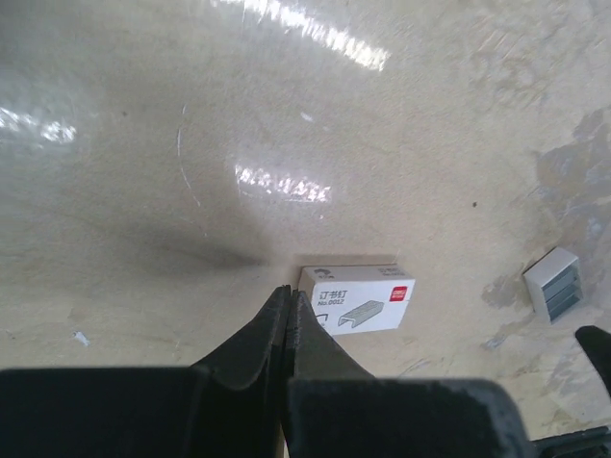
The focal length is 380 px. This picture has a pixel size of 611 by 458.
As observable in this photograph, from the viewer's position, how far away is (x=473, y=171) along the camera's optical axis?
0.181 m

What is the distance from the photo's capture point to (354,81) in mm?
139

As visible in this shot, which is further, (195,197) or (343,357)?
(195,197)

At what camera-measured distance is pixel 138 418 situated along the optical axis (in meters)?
0.030

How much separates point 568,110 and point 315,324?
0.175 meters

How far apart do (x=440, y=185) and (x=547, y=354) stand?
0.756ft

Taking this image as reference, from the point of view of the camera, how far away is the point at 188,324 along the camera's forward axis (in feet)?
0.539

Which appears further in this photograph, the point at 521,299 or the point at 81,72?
the point at 521,299

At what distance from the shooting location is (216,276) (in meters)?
0.158

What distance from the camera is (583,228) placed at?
238 mm

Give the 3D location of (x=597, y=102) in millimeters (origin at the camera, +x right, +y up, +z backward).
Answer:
(150, 65, -188)

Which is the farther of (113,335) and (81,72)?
(113,335)

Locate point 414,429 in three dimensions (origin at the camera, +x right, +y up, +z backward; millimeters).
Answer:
(9, -16, -30)

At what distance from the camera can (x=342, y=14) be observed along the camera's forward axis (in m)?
0.126

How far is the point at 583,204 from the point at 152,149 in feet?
0.802

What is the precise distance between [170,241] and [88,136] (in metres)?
0.046

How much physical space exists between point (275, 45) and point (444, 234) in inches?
4.94

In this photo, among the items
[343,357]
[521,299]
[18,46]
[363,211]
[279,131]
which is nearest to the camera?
[343,357]

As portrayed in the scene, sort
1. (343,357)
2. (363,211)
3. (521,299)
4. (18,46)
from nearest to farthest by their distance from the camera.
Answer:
1. (343,357)
2. (18,46)
3. (363,211)
4. (521,299)

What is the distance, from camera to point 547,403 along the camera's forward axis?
36.4cm

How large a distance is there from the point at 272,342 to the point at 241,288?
0.260 feet

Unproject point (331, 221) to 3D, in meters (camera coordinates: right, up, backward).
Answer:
(0.011, 0.003, -0.165)

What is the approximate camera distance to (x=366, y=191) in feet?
0.538
